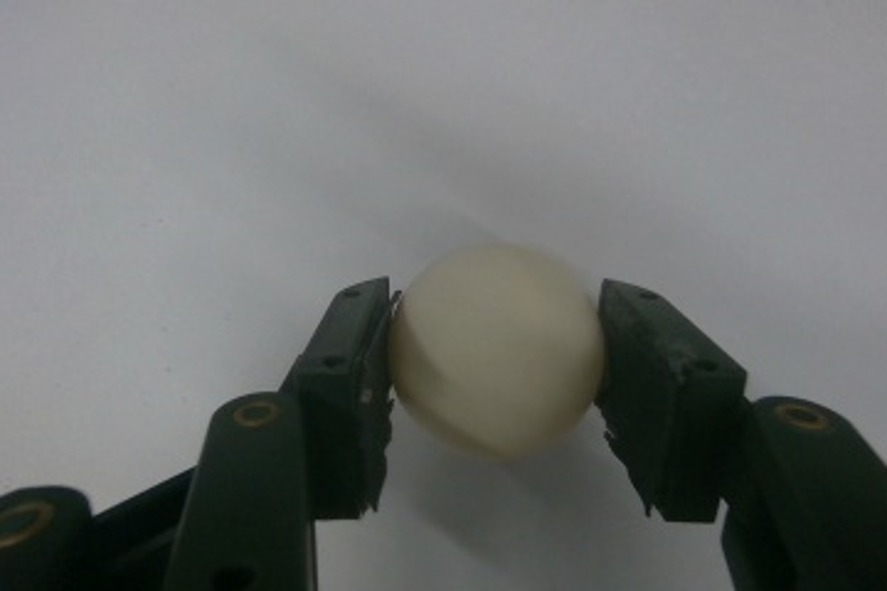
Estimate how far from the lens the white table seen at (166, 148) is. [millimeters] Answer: The camera is 156 mm from the white table seen at (166, 148).
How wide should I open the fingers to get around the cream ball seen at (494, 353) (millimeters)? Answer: I'd put it at 36 mm.
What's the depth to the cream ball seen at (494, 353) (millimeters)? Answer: The cream ball seen at (494, 353) sits about 88 mm away.
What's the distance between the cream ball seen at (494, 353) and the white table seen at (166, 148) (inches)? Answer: It's about 4.9 in.
